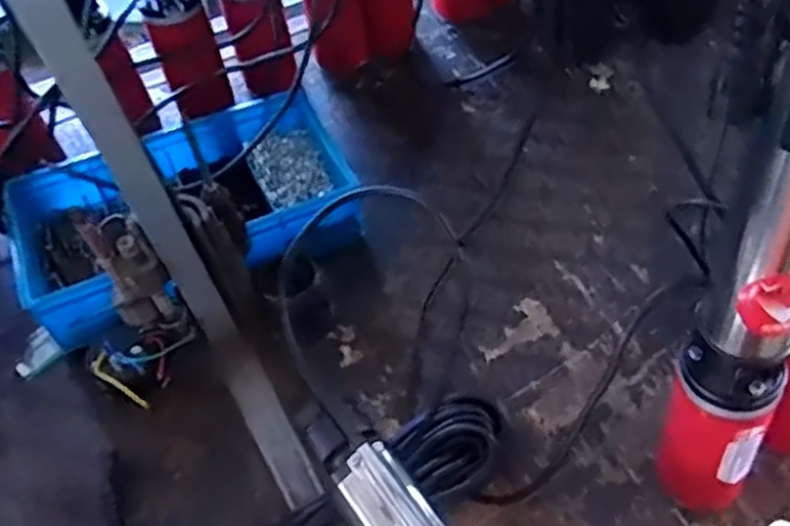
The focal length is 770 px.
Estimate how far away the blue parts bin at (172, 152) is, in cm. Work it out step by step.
Edge pixels: (13, 276), (348, 163)
Actual size ~ 39.1 cm
Apparent size = sqrt((348 - 13)**2 + (276 - 163)**2) = 354 px
Depth = focal length * actual size / apparent size = 770 * 39.1 / 354 = 85.0 cm
